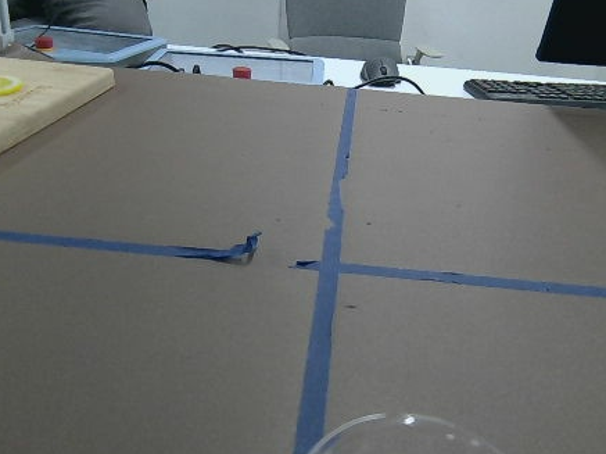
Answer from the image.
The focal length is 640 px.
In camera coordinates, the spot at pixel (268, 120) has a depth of 0.58 m.
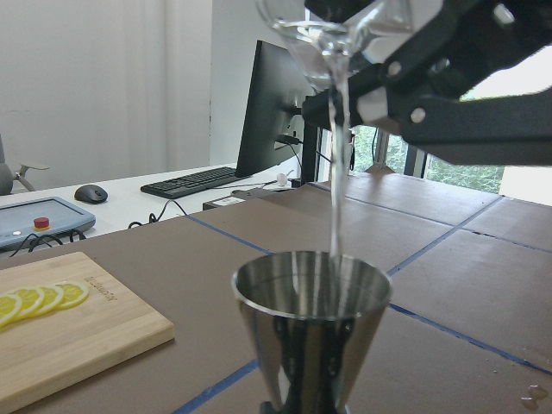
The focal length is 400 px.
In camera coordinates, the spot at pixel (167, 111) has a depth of 2.57 m.
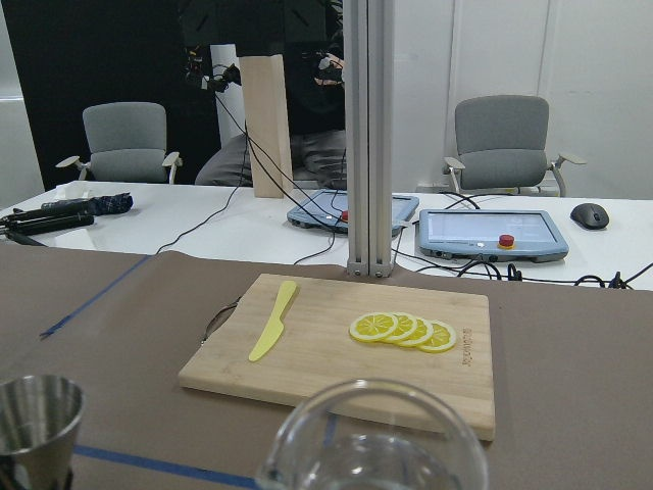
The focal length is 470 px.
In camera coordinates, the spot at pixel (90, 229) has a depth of 1.25 m.
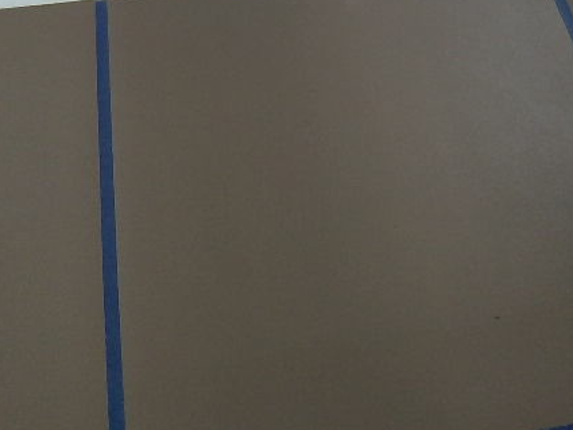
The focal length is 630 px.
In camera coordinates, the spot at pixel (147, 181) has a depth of 0.47 m.
